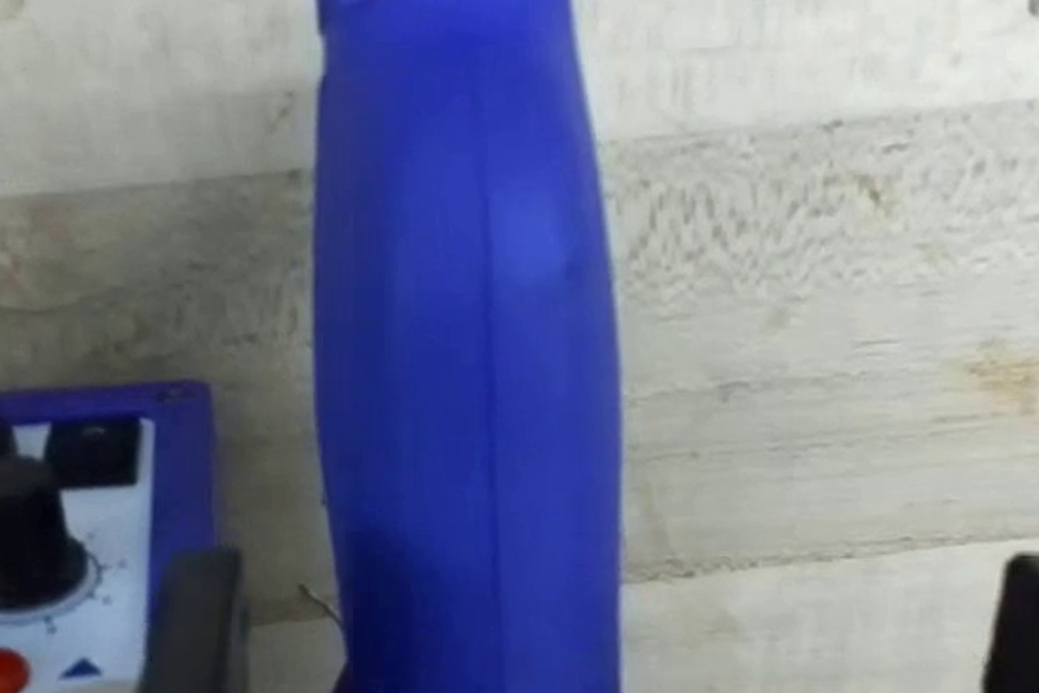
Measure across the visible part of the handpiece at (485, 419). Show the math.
Actual span ≈ 3.7 cm
Opposite edges: (319, 438), (621, 404)
Span in pixels = √((621 − 319)² + (438 − 404)²) = 304 px
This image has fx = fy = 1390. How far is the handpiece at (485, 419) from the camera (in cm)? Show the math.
Depth = focal length × actual span / span in pixels = 1390 × 3.7 / 304 = 16.9 cm
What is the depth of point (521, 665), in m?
0.17
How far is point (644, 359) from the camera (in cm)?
26.4
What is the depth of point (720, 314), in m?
0.26
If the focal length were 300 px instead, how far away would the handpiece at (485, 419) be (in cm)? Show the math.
Depth = focal length × actual span / span in pixels = 300 × 3.7 / 304 = 3.7 cm
